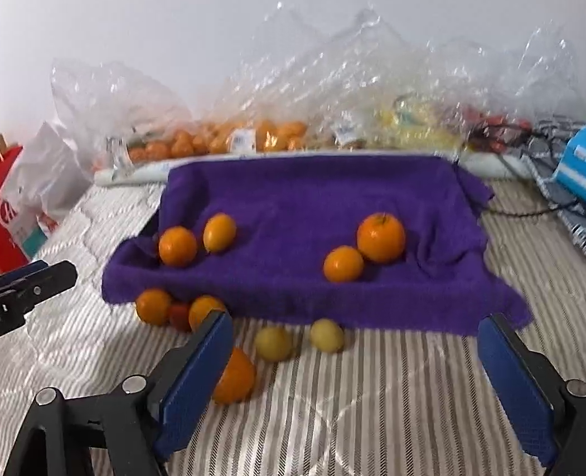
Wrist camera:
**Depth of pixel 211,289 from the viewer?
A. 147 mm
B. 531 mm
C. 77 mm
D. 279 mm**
D

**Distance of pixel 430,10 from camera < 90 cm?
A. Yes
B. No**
A

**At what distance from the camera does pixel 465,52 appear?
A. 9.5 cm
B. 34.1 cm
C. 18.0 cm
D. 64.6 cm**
B

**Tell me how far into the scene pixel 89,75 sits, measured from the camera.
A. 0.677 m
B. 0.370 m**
B

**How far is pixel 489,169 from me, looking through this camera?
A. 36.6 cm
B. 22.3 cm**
A

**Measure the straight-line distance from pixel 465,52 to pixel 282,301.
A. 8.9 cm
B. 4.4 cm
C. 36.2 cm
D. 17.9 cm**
C

